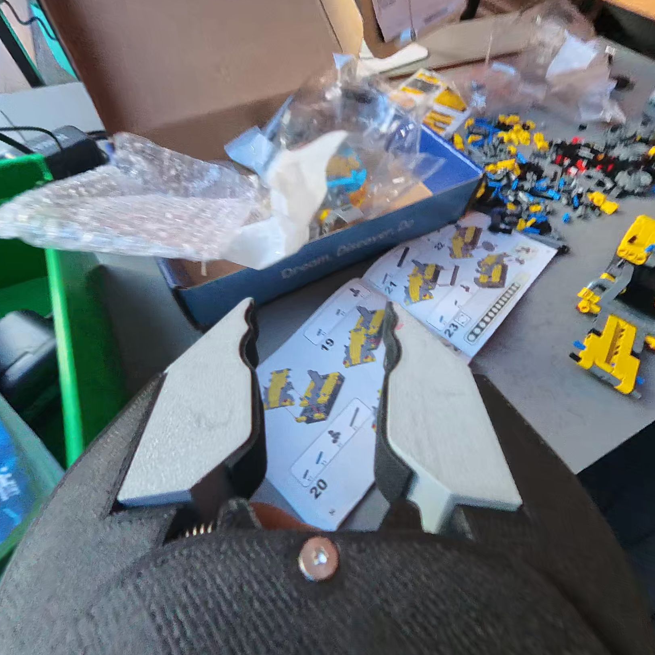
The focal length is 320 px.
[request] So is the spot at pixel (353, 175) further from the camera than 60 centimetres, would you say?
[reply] No.
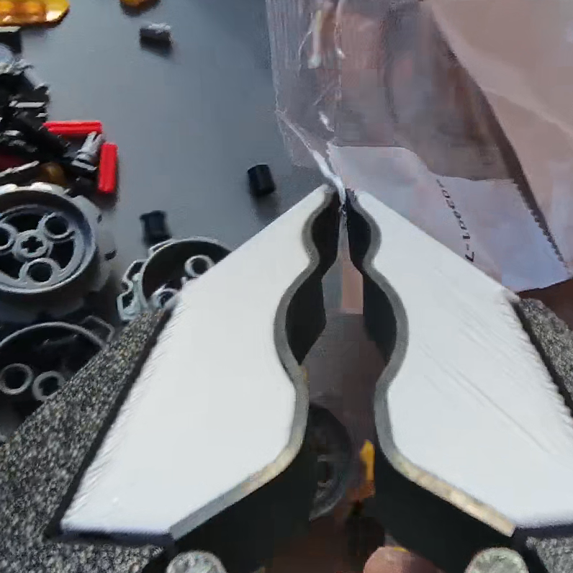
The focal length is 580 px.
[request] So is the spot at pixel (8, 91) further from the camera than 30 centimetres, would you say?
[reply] No.
